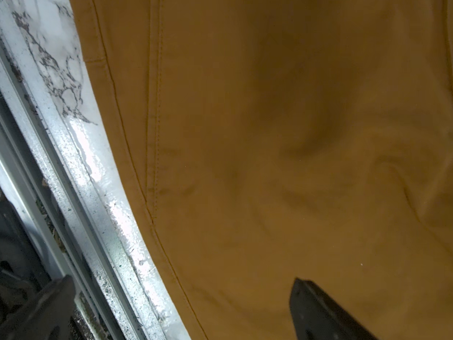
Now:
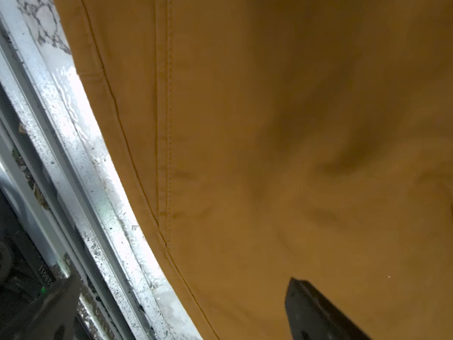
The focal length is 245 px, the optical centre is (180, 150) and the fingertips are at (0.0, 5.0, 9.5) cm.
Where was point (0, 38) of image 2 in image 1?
[29, 111]
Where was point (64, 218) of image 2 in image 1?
[78, 259]
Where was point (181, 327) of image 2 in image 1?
out of view
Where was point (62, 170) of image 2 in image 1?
[77, 215]
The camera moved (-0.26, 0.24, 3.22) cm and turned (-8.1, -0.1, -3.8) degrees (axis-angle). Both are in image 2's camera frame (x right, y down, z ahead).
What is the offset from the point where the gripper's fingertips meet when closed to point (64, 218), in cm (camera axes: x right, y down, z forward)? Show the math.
Match in image 1: (78, 259)
Lens distortion: small
With the camera's turn undone = (78, 259) rotated by (8.1, 0.1, 3.8) degrees = (78, 213)
Shift in x = 78 - 64 = 14 px
Pixels from centre = 78 - 180 = -102 px
Depth = (focal length * move right - pixels from centre * move ahead) / shift = (245 * (-0.26) - (-102) * 3.22) / 14 = (-63.7 - (-328.44)) / 14 = 264.74 / 14 = 18.9 cm
Right of the camera ~ -9.0 cm
Down from the camera ~ 4.9 cm
Offset = (right, down, depth) - fingertips = (-9.0, 4.9, 18.9) - (0.0, 5.0, 9.5) = (-9.0, -0.1, 9.4) cm
Would closing now pinch that exact spot? no
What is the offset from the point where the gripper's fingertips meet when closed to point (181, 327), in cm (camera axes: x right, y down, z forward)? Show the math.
Match in image 1: out of view, so can't triangulate
Estimated depth ~ 19.9 cm
Right of the camera ~ 0.1 cm
Down from the camera ~ 13.4 cm
Offset = (right, down, depth) - fingertips = (0.1, 13.4, 19.9) - (0.0, 5.0, 9.5) = (0.1, 8.4, 10.4) cm
Would closing now pinch that exact spot? no
